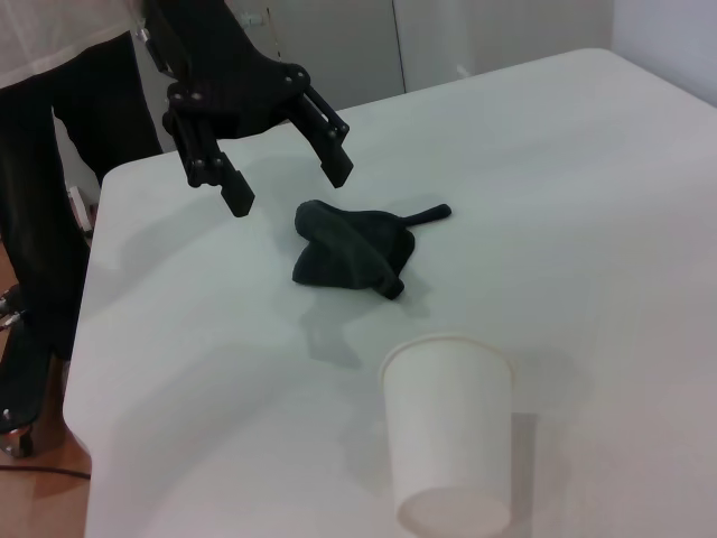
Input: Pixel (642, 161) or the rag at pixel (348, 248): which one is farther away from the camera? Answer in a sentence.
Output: Measured from the camera, the farther of pixel (642, 161) and the rag at pixel (348, 248) is pixel (642, 161).
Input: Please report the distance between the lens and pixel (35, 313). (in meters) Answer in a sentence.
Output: In this image, the depth of pixel (35, 313) is roughly 1.333 m.
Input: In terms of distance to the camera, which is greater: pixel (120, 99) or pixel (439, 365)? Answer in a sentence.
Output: Comparing pixel (120, 99) with pixel (439, 365), the object at greater depth is pixel (120, 99).
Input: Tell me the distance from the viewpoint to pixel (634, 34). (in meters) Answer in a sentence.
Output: In camera coordinates, pixel (634, 34) has a depth of 0.749 m.
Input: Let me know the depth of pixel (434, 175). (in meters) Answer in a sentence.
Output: The depth of pixel (434, 175) is 0.609 m.
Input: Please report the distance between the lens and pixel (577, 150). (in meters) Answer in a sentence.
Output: From where the picture was taken, pixel (577, 150) is about 0.608 m away.
